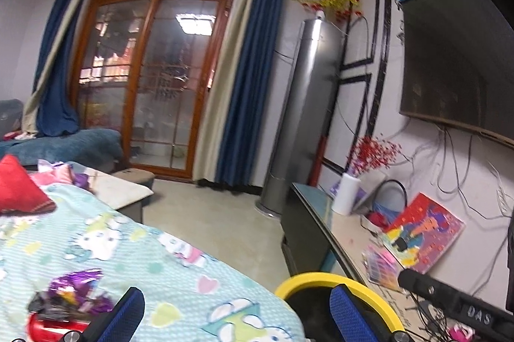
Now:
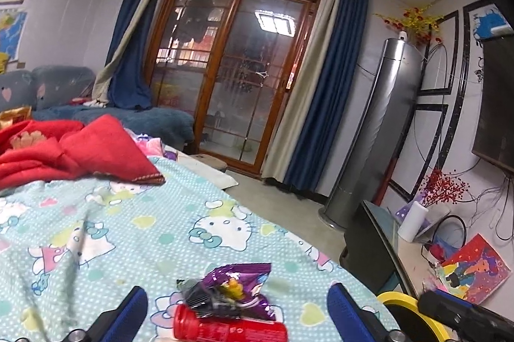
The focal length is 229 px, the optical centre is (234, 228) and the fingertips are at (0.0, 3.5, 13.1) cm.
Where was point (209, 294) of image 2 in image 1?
[45, 302]
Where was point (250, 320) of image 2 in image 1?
[81, 322]
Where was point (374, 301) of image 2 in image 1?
[256, 290]
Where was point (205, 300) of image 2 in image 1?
[41, 307]
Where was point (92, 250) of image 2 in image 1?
out of view
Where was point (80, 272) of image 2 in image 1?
out of view
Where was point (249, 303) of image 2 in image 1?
[82, 307]
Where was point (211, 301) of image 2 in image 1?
[45, 308]
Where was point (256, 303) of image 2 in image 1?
[90, 307]
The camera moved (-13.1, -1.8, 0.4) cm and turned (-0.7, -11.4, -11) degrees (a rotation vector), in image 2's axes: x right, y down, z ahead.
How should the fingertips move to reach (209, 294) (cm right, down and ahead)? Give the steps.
Same point in image 1: (45, 302)
Lens distortion: too large to triangulate
Estimated depth ≈ 17.5 cm
Right of the camera ≈ -2.0 cm
Down from the camera ≈ 5.3 cm
From the fingertips = (right, down, depth) - fingertips = (-2.0, 5.3, 17.5) - (0.0, 3.5, 13.1) = (-2.0, 1.8, 4.4) cm
Is that point where the fingertips would close? no
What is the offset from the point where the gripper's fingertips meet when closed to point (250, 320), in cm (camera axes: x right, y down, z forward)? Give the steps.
Same point in image 1: (81, 322)
Lens distortion: too large to triangulate
Estimated depth ≈ 18.2 cm
Right of the camera ≈ 1.4 cm
Down from the camera ≈ 7.8 cm
From the fingertips = (right, down, depth) - fingertips = (1.4, 7.8, 18.2) - (0.0, 3.5, 13.1) = (1.4, 4.3, 5.1) cm
Is that point where the fingertips would close? no
